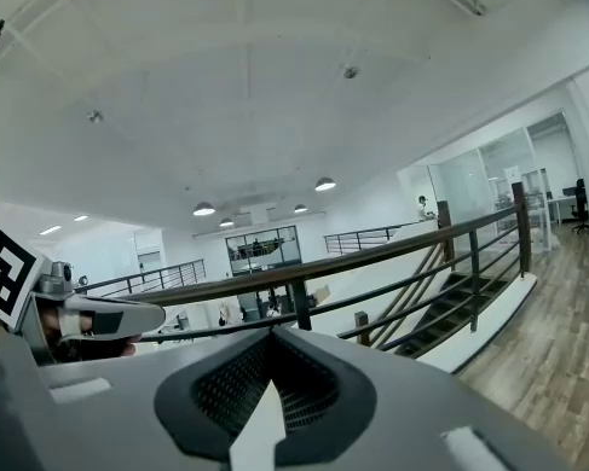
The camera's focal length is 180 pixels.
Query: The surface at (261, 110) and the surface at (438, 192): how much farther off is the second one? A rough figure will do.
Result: roughly 1.4m
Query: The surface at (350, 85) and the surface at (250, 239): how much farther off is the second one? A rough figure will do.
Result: roughly 5.4m
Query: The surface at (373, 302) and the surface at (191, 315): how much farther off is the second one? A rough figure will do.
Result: roughly 4.1m
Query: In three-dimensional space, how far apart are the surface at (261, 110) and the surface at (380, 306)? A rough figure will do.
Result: roughly 3.9m
